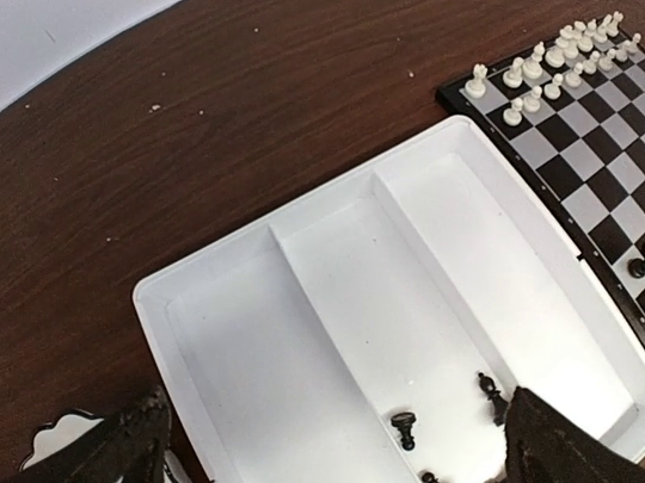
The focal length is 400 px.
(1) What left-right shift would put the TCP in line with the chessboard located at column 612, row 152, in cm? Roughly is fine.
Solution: Seen from the wrist camera, the chessboard located at column 612, row 152 is offset from the fingertips by 24 centimetres to the right.
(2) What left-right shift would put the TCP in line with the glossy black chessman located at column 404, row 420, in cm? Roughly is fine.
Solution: Seen from the wrist camera, the glossy black chessman located at column 404, row 420 is offset from the fingertips by 4 centimetres to the right.
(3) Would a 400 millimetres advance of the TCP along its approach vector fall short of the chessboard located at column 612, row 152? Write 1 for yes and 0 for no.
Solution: 0
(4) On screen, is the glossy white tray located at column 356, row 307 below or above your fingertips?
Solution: In the picture, the glossy white tray located at column 356, row 307 is above the fingertips.
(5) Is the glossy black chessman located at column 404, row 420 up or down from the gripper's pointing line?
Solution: In the gripper frame, pointing straight at the glossy black chessman located at column 404, row 420 requires the gripper to move down.
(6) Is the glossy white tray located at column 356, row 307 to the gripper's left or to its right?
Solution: Relative to the gripper, the glossy white tray located at column 356, row 307 is on the right.
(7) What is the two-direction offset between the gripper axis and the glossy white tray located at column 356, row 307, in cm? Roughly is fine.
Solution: Aligning the claw with the glossy white tray located at column 356, row 307 in gripper coordinates takes 1 centimetre to the right and 8 centimetres down.
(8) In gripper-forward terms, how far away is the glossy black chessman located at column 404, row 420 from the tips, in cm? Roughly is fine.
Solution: Along the gripper's pointing direction, the glossy black chessman located at column 404, row 420 lies ahead of the fingertips by 8 centimetres.
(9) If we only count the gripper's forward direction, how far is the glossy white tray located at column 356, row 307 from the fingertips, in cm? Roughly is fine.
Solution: The approach-axis offset between the TCP and the glossy white tray located at column 356, row 307 is 15 centimetres.
